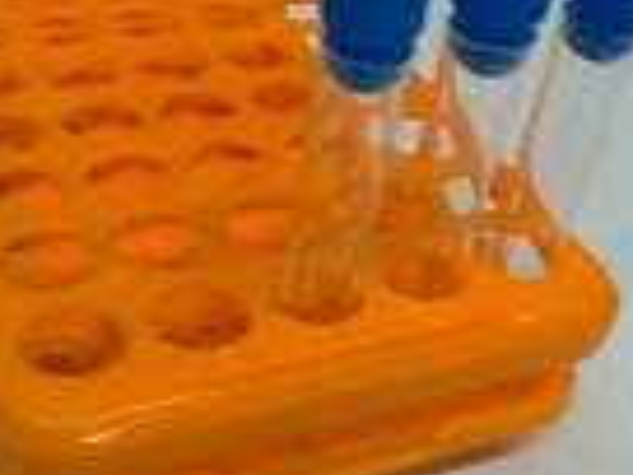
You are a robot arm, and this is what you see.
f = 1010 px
- Check whether the distance from the camera to point (626, 337) is below 200 mm. Return a boolean.
= False
- Give me the range from the camera to the orange rack at (202, 244). I need it in millimetres. Just the number.
= 200
- Determine whether point (225, 197) is located at a distance greater than 100 mm from the camera. Return a boolean.
= True
- What's the depth to point (370, 374)? I need it in millimetres. Just the number.
= 181
- Which sits closer to the camera, point (188, 39) or point (174, 318), in this frame?
= point (174, 318)
- Compute the depth of point (276, 258) in camera coordinates. I need it in millimetres. Just the number.
= 197
- How far from the camera would you say point (551, 216) is? I need it in millimetres. Just the number.
= 193
